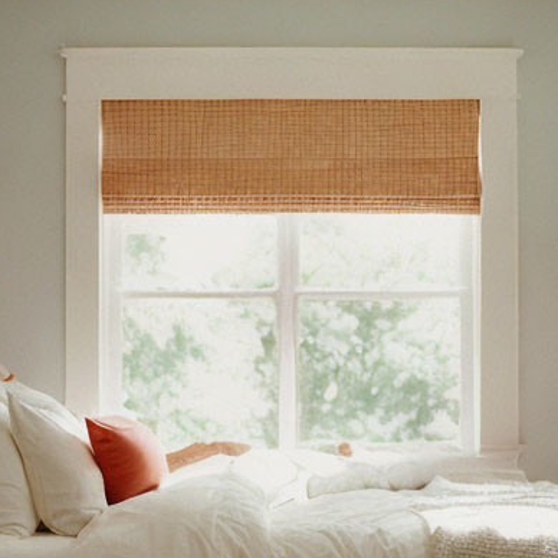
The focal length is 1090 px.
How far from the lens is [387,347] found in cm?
467

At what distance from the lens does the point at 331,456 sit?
13.8ft

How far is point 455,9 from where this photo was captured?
15.3ft

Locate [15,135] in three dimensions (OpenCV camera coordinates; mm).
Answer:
(-1090, -588, 4583)

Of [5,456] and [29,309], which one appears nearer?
[5,456]

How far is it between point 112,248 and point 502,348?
1695 millimetres

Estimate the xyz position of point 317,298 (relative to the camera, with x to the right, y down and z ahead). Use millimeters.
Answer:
(162, 84, 4655)

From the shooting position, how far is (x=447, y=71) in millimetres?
4635

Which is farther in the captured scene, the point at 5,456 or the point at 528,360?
the point at 528,360

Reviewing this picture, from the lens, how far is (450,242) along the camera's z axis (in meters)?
4.71

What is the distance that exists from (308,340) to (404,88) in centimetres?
112

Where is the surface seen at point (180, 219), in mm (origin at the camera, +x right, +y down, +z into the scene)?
(-418, -251, 4677)

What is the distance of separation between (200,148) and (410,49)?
965 millimetres

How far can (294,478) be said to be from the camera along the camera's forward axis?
3.89 m

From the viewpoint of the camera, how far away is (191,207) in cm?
457

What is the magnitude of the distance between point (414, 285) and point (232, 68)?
1.19 meters

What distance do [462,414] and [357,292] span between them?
0.69 meters

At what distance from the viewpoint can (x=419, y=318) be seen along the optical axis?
15.4 ft

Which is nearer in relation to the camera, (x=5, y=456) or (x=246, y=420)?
(x=5, y=456)

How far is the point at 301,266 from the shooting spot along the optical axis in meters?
4.67

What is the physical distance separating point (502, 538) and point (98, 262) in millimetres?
2290
